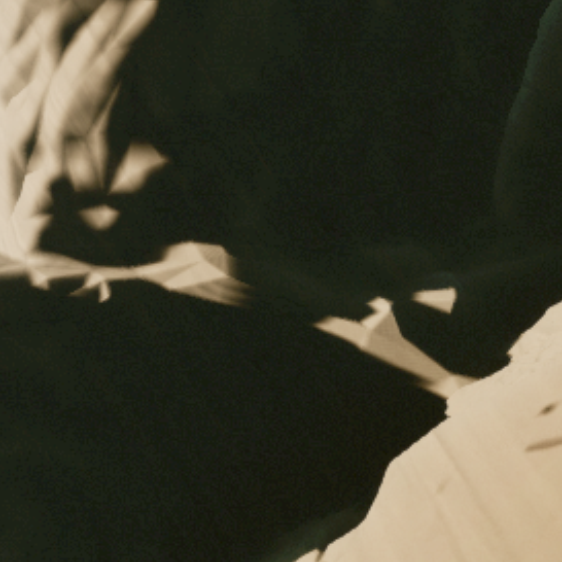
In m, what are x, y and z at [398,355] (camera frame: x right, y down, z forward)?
(3.19, 2.09, 17.75)

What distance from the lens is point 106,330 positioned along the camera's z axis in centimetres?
2041

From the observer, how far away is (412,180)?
973 inches

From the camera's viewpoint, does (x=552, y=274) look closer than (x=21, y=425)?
Yes

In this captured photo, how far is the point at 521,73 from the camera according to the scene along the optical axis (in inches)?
1044

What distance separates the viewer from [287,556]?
51.5 feet

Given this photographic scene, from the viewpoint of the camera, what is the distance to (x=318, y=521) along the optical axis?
1659cm

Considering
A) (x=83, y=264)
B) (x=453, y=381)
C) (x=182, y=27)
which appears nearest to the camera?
(x=453, y=381)

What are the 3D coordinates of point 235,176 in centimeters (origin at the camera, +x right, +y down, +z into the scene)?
(-151, -333, 2355)

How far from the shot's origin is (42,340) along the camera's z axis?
21.0m

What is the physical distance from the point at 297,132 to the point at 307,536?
14.4 meters

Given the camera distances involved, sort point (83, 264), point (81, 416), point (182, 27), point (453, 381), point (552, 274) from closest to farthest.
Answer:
point (453, 381) < point (552, 274) < point (81, 416) < point (83, 264) < point (182, 27)

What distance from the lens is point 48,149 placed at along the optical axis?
79.0 ft

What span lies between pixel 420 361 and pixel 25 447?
1363 cm

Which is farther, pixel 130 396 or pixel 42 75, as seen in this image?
pixel 42 75

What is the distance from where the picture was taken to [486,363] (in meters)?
17.5

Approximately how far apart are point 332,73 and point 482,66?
19.7 ft

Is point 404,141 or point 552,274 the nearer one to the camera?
point 552,274

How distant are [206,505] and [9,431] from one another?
725 cm

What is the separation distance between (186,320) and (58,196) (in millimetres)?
7047

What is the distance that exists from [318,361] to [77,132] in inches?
466

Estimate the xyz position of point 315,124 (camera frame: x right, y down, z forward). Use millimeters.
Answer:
(1269, -5254, 24808)

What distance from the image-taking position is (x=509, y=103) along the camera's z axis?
25724 mm
